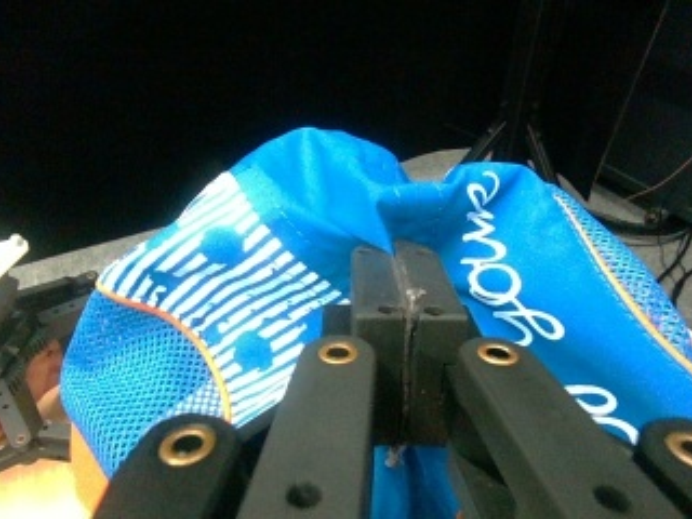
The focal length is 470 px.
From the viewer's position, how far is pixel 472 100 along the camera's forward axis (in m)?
1.430

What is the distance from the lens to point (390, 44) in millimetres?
1202

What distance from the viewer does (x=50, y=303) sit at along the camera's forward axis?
1.009ft

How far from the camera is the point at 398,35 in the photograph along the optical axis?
47.09 inches

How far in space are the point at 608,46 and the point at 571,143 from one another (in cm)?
29.8

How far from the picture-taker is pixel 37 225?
1.125 m

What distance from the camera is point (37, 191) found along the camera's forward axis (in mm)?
1071

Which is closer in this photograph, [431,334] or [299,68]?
[431,334]

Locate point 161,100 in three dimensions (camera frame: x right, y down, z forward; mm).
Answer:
(-419, -361, 1059)

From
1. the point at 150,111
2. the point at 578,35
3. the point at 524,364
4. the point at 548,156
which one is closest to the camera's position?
the point at 524,364

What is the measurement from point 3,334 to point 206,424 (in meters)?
0.281

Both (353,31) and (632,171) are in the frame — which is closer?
(353,31)

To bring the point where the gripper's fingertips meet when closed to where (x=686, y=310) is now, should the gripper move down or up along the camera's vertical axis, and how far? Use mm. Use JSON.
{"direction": "down", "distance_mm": 126}

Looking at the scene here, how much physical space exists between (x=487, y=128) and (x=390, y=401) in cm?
146.7

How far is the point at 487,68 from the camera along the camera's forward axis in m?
1.374

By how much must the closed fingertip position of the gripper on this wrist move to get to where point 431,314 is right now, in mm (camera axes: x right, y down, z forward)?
(7, 3, -29)

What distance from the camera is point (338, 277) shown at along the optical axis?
0.125m

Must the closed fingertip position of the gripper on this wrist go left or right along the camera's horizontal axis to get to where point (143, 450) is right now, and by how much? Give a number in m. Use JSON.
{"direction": "left", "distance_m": 0.033}

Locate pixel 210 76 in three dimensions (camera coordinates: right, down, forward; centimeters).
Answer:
(-30.9, -41.8, 107.0)

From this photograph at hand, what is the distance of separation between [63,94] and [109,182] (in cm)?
22.9

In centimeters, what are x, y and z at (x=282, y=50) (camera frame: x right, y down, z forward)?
(-15.0, -49.1, 110.1)

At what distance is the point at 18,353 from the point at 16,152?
0.928m

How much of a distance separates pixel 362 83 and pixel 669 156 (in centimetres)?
84.7

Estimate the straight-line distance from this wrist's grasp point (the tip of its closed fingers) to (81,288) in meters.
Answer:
0.286

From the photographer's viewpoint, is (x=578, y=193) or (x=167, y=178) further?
(x=578, y=193)

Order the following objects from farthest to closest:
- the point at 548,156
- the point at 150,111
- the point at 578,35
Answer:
the point at 548,156 → the point at 578,35 → the point at 150,111

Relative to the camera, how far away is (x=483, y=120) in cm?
150.2
